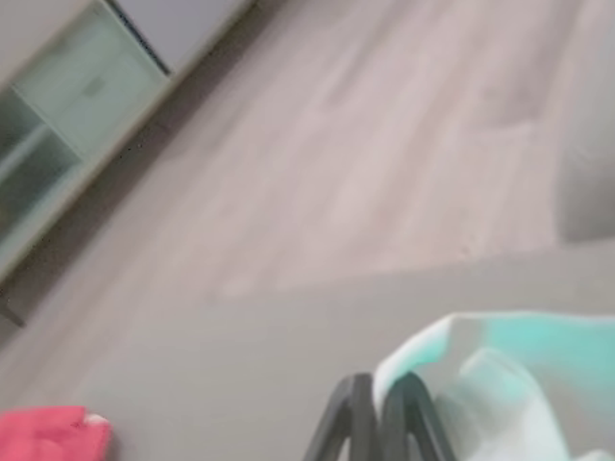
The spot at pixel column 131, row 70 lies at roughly 2.39 metres from the camera.
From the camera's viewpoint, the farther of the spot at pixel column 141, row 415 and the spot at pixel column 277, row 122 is the spot at pixel column 277, row 122.
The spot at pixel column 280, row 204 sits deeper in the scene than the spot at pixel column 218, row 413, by 1.15 metres.
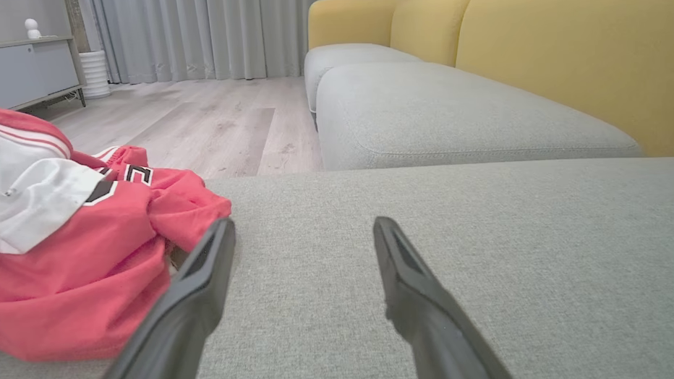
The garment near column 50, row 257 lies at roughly 0.19 metres from the camera.
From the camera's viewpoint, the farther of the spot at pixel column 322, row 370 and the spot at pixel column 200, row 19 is the spot at pixel column 200, row 19.
